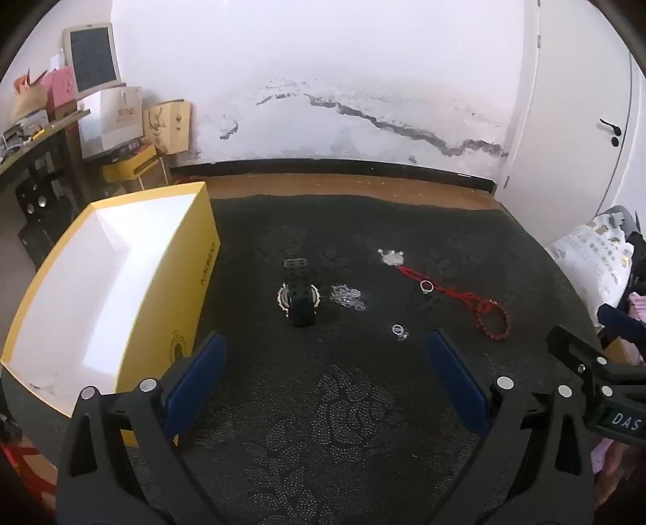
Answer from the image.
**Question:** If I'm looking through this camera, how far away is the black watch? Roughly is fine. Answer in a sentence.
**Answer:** The black watch lies at roughly 230 mm from the camera.

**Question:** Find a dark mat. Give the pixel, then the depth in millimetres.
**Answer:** 343,404, 207 mm

